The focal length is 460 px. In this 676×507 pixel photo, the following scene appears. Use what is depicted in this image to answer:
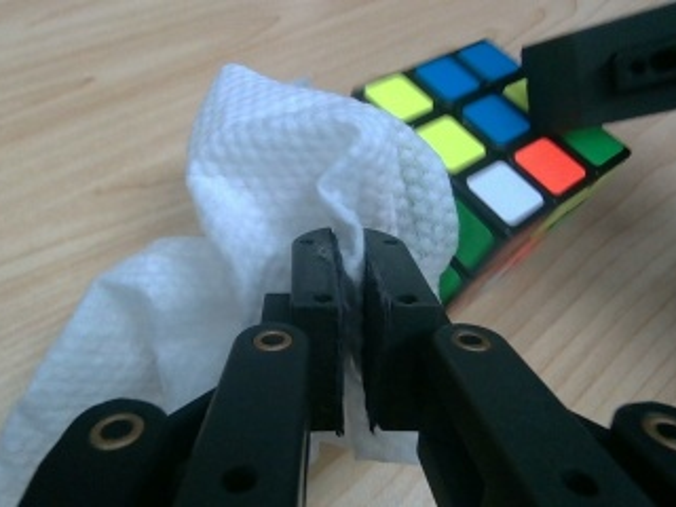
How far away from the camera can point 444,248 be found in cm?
10.0

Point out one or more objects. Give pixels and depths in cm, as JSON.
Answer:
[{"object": "white tissue", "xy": [298, 180], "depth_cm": 9.5}, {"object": "puzzle cube", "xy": [489, 159], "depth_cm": 11.6}]

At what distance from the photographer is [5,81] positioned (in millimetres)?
173

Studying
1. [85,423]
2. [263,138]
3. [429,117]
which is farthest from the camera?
[429,117]

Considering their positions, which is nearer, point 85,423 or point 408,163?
point 85,423

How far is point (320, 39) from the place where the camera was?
227 millimetres

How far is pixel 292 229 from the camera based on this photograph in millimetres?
96

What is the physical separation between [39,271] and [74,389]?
0.052 metres

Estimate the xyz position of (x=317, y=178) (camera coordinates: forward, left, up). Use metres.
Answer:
(0.094, 0.004, 0.015)

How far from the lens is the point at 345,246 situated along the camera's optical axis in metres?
0.091

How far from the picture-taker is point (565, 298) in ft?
0.557

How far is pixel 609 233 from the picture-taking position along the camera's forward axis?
0.629ft

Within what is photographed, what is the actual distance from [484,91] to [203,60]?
13.2 cm

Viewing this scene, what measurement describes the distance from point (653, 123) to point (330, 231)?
0.222 meters

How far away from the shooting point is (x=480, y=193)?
0.100 metres

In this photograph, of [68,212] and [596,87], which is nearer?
[596,87]

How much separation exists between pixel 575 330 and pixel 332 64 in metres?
0.153

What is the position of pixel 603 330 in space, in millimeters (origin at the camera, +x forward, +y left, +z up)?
(166, -91, -27)
